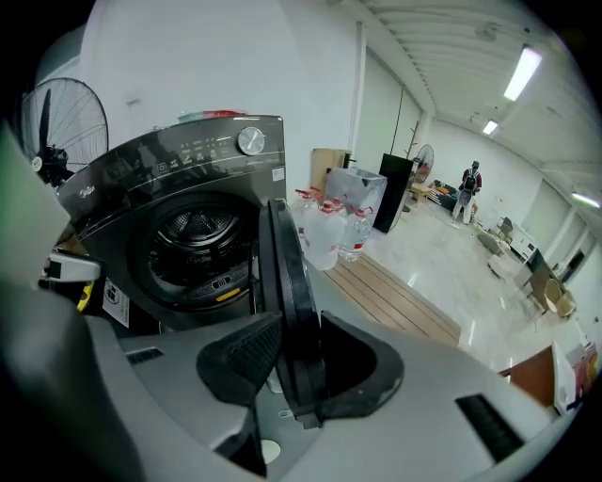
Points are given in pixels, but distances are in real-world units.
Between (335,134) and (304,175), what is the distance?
562 millimetres

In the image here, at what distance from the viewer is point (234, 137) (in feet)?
0.83

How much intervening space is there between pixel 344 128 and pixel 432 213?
305.8 centimetres

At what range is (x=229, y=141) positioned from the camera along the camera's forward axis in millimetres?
250

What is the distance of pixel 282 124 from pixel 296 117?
0.93m

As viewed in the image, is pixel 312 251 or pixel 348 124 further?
pixel 348 124

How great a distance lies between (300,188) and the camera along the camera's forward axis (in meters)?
1.33

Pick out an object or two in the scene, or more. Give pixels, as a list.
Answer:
- door (280, 254)

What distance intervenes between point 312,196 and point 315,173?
0.45 metres

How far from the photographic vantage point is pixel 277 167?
355 mm

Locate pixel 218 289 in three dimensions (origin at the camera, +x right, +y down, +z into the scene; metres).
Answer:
(-0.318, 0.187, 0.488)

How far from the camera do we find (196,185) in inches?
9.91

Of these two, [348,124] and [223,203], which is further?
[348,124]

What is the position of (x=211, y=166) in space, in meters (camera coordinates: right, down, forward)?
(-0.191, -0.160, 0.252)

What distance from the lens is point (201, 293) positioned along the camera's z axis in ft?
1.45

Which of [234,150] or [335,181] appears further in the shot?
[335,181]

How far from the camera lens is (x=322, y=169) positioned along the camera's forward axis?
4.448 feet

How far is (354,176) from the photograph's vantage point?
1.18 m
